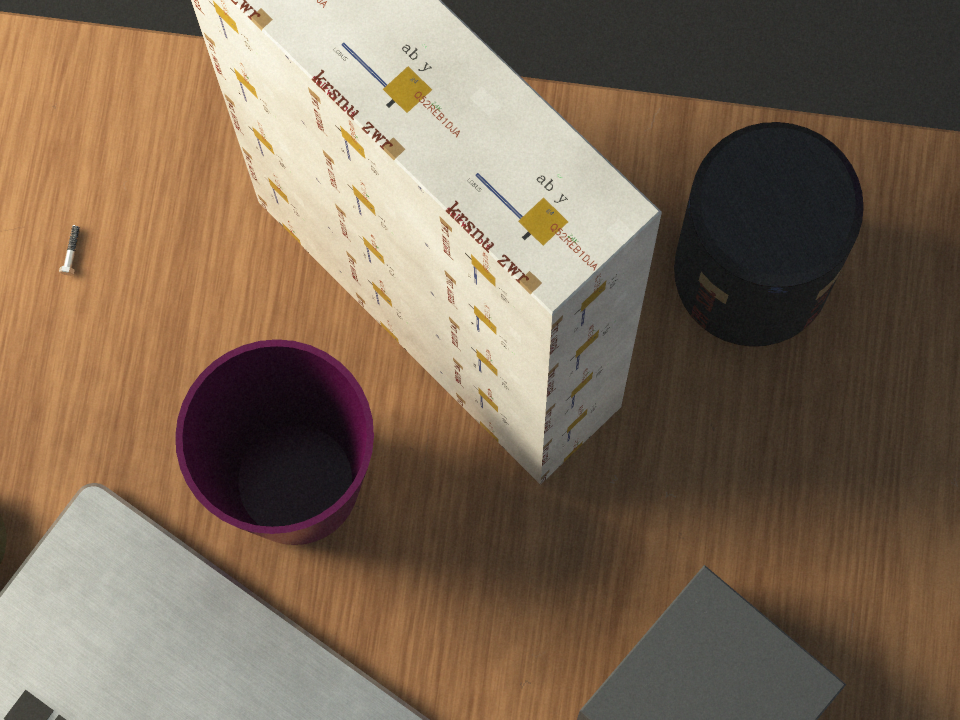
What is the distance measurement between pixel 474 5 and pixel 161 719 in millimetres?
973

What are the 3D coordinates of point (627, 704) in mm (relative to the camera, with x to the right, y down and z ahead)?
(63, 148, 1006)

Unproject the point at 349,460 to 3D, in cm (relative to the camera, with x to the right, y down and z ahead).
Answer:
(-6.0, 4.6, 107.9)

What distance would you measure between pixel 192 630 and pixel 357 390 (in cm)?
15.0

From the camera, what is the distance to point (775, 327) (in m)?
1.06

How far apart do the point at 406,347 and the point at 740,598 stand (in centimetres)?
19.8

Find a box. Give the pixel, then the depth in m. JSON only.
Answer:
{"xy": [444, 205], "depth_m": 0.802}

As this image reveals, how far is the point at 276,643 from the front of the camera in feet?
3.46

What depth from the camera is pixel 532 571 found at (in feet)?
3.52

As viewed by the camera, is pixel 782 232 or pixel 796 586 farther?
pixel 796 586

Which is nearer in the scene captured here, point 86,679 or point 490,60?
point 490,60

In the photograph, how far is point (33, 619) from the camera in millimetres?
1058

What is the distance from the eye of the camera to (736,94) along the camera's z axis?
1.88 metres

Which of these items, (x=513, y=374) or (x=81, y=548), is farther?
(x=81, y=548)

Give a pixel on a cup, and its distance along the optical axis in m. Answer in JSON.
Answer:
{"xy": [276, 440], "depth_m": 1.085}

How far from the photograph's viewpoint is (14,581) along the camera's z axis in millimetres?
1063

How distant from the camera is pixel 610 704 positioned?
1.01 m

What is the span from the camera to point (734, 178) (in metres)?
1.00

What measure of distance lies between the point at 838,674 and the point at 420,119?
0.38m
